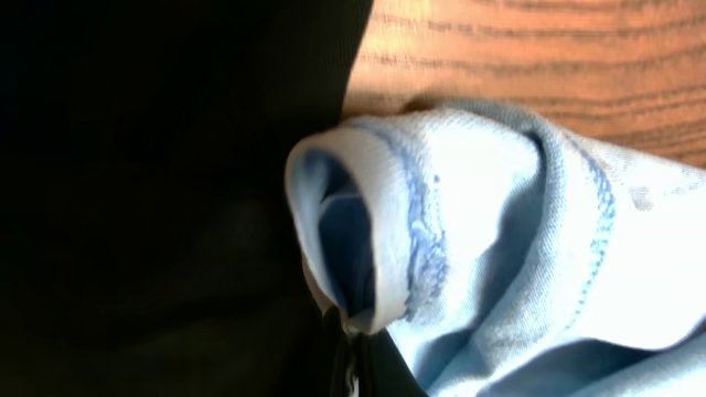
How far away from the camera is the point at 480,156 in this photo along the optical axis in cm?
7.6

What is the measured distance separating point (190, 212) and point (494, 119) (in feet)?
0.245

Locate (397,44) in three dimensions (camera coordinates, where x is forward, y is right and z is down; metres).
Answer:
(0.084, 0.010, -0.036)

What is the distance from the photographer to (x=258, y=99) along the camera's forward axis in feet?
0.259

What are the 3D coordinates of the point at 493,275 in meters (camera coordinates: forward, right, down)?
(0.087, 0.034, 0.018)

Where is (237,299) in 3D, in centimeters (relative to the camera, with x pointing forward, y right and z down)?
(9.2, -3.0, 2.6)

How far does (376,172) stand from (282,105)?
1.11 inches

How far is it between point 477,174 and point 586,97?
52mm

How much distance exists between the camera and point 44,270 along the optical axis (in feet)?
0.266

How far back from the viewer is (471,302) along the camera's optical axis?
90 mm

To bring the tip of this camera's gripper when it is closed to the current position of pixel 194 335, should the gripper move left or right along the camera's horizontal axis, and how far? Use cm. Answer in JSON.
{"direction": "left", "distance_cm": 4.1}

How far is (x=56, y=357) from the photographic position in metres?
0.087

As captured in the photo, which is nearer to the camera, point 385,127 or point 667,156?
point 385,127

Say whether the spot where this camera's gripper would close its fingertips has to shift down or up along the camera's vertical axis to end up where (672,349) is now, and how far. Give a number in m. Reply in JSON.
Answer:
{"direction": "down", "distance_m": 0.019}

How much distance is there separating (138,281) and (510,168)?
90mm

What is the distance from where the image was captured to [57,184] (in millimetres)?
76

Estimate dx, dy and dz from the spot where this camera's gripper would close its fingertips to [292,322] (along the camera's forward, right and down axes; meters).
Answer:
(0.001, -0.016, 0.000)

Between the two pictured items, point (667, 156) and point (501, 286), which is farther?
point (667, 156)

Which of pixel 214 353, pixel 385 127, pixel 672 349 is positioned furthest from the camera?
pixel 672 349

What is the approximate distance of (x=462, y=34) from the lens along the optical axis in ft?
0.282

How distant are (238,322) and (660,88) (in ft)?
0.447

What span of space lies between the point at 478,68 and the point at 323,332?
2.89 inches

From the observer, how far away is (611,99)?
10.2cm

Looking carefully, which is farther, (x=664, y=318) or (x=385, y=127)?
(x=664, y=318)

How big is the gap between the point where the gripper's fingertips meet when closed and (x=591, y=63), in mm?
96

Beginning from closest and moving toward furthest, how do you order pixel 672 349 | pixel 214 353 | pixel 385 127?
pixel 385 127 < pixel 214 353 < pixel 672 349

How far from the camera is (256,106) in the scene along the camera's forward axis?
0.079 m
